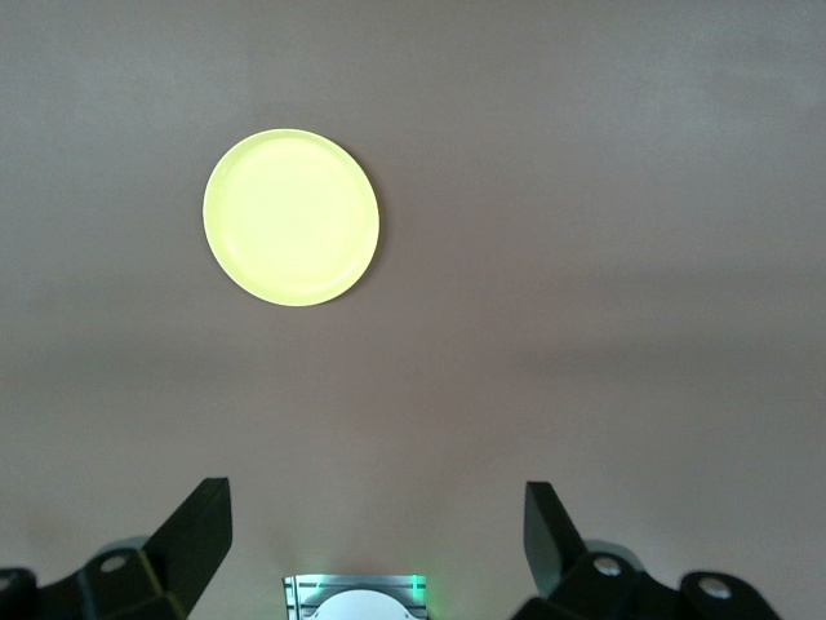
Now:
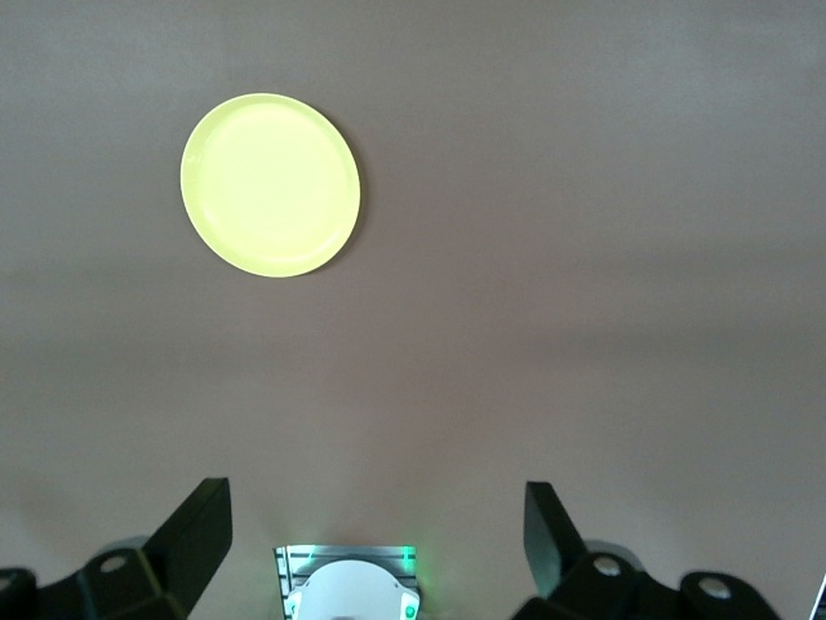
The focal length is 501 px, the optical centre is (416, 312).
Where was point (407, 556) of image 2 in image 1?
[416, 585]
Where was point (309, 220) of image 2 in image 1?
[327, 250]
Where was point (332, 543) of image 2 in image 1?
[341, 572]
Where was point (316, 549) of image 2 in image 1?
[325, 579]
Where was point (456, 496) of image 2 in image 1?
[467, 524]
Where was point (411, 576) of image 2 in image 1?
[420, 606]
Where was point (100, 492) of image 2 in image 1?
[108, 520]
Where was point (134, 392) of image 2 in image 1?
[148, 418]
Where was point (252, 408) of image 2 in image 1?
[265, 435]
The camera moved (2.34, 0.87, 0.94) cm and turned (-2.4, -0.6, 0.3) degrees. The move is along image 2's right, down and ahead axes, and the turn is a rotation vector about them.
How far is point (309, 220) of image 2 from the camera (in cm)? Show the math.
Same point in image 1: (327, 250)
Lens distortion: small
Without the rotation = (327, 250) rotated by (2.4, 0.6, -0.3) degrees = (332, 229)
Disparity in x = 332 - 309 = 23 px
Pixels from centre = 332 - 416 = -84 px
Depth = (focal length × move right - pixels from centre × move ahead) / disparity = (501 × 2.34 - (-84) × 0.94) / 23 = (1172.34 - (-78.96)) / 23 = 1251.3 / 23 = 54.4 cm
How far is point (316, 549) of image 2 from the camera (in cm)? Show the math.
Same point in image 1: (325, 579)
Lens distortion: small
Without the rotation = (325, 579) rotated by (2.4, 0.6, -0.3) degrees = (334, 553)
Disparity in x = 334 - 316 = 18 px
Pixels from centre = 334 - 416 = -82 px
Depth = (focal length × move right - pixels from centre × move ahead) / disparity = (501 × 2.34 - (-82) × 0.94) / 18 = (1172.34 - (-77.08)) / 18 = 1249.42 / 18 = 69.4 cm
